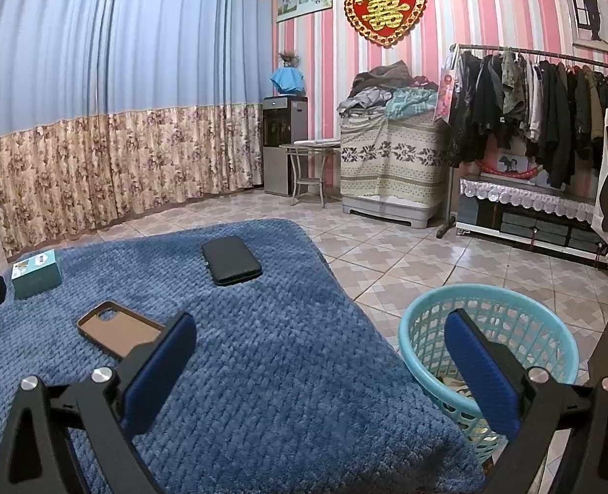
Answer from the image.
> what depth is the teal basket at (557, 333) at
29.2 centimeters
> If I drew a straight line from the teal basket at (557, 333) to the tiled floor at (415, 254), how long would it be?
144.9 centimeters
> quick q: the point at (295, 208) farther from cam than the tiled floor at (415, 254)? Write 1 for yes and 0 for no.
1
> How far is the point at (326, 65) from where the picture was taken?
261.0 centimeters
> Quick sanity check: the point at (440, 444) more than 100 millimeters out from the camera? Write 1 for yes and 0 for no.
1
